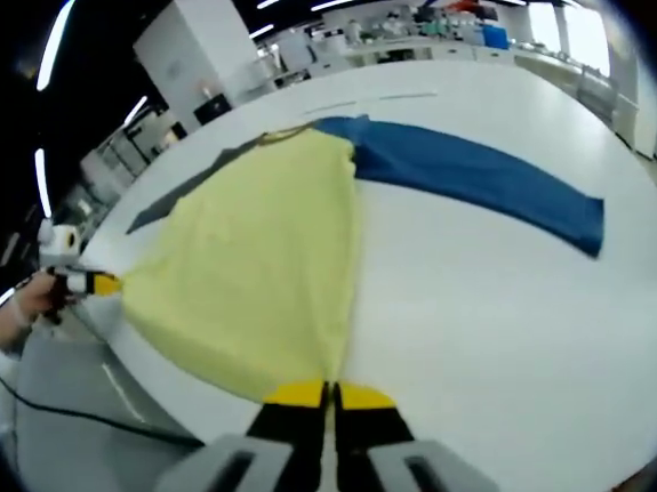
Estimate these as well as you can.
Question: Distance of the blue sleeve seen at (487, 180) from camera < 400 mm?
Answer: Yes.

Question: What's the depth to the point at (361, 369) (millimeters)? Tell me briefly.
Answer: Roughly 124 mm.

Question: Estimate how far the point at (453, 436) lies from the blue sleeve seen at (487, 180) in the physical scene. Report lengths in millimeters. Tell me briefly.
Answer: Approximately 210 mm.

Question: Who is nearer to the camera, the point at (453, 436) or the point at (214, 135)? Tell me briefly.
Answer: The point at (453, 436) is closer to the camera.

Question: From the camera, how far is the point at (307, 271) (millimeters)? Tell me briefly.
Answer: 169 mm.

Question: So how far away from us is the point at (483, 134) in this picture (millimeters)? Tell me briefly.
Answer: About 241 mm from the camera.

